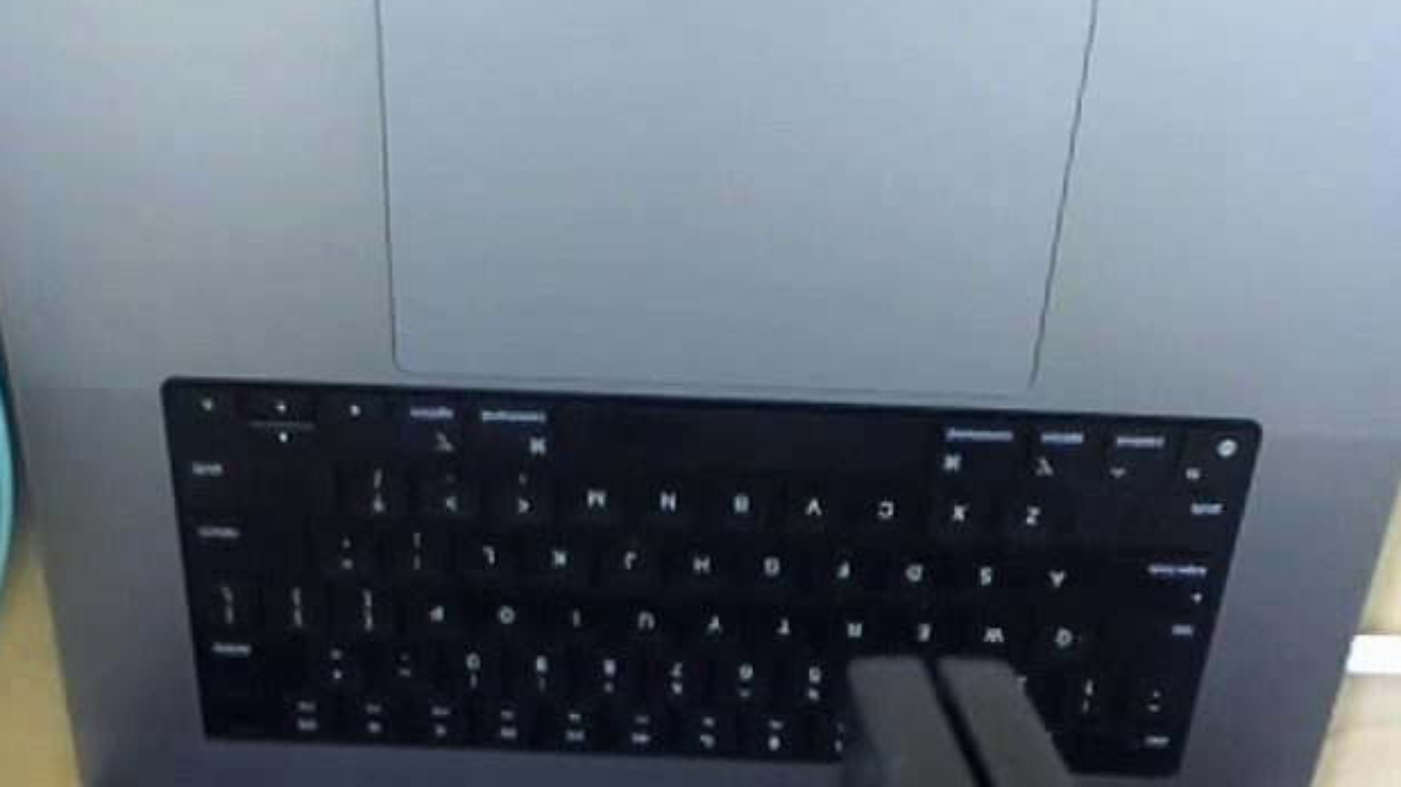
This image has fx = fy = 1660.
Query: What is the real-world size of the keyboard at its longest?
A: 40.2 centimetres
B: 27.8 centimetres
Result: B
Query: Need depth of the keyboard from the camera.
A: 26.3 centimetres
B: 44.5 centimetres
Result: B
